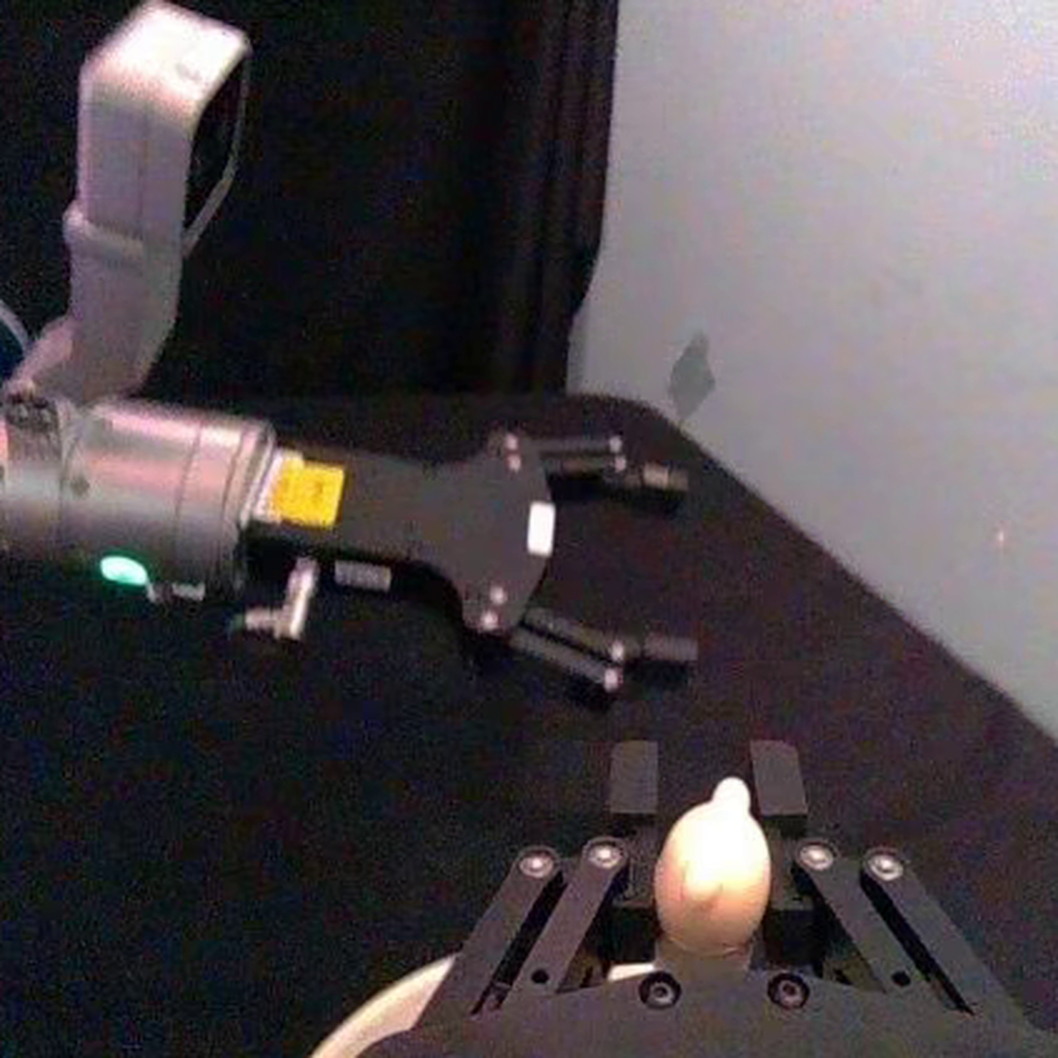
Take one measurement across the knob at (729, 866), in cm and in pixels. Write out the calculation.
Physical size ≈ 1.5 cm
Edges: (656, 866), (771, 866)
Size in the image = 771 - 656 = 115 px
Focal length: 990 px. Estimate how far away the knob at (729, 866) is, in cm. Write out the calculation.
Distance = focal length · physical size / size in the image = 990 · 1.5 / 115 = 12.9 cm
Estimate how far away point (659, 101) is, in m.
0.819
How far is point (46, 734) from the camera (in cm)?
38.8
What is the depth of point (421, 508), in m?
0.329
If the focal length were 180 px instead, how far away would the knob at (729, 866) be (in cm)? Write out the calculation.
Distance = focal length · physical size / size in the image = 180 · 1.5 / 115 = 2.3 cm
